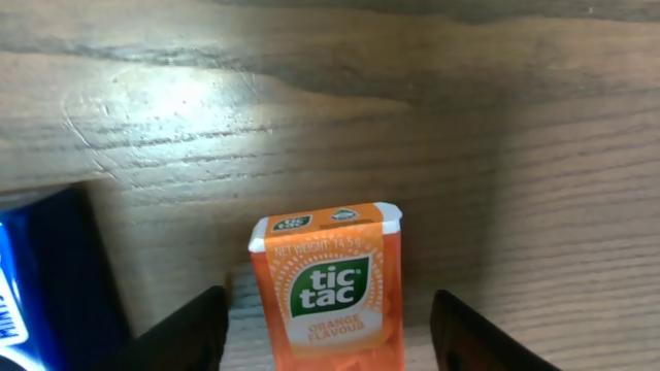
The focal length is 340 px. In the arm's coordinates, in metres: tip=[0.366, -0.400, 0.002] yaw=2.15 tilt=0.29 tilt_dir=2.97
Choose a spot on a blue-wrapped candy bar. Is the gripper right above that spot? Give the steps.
Blue-wrapped candy bar: pixel (41, 278)
Going straight down, the gripper lands at: (323, 310)
Error right in the image ~ -0.062 m
Error up in the image ~ 0.022 m
Image right, in the arm's axes = (cos(yaw), sin(yaw)) = (cos(2.15), sin(2.15)) = (-0.547, 0.837)
Image up, in the arm's axes = (-sin(yaw), cos(yaw)) = (-0.837, -0.547)
Move = error right * image right + error up * image up = -0.062 * (-0.547, 0.837) + 0.022 * (-0.837, -0.547) = (0.015, -0.064) m
New position = tip + move = (0.366, -0.400) + (0.015, -0.064) = (0.381, -0.464) m
Length of the move = sqrt(0.015**2 + (-0.064)**2) = 0.066 m
Lined up (within 0.02 m)? 0.066 >= 0.02, so no
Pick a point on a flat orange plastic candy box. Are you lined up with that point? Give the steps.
Flat orange plastic candy box: pixel (330, 289)
Going straight down, the gripper lands at: (323, 310)
Error right in the image ~ 0.001 m
Error up in the image ~ 0.014 m
Image right, in the arm's axes = (cos(yaw), sin(yaw)) = (cos(2.15), sin(2.15)) = (-0.547, 0.837)
Image up, in the arm's axes = (-sin(yaw), cos(yaw)) = (-0.837, -0.547)
Move = error right * image right + error up * image up = 0.001 * (-0.547, 0.837) + 0.014 * (-0.837, -0.547) = (-0.012, -0.007) m
New position = tip + move = (0.366, -0.400) + (-0.012, -0.007) = (0.354, -0.407) m
Length of the move = sqrt((-0.012)**2 + (-0.007)**2) = 0.014 m
Lined up (within 0.02 m)? 0.014 < 0.02, so yes
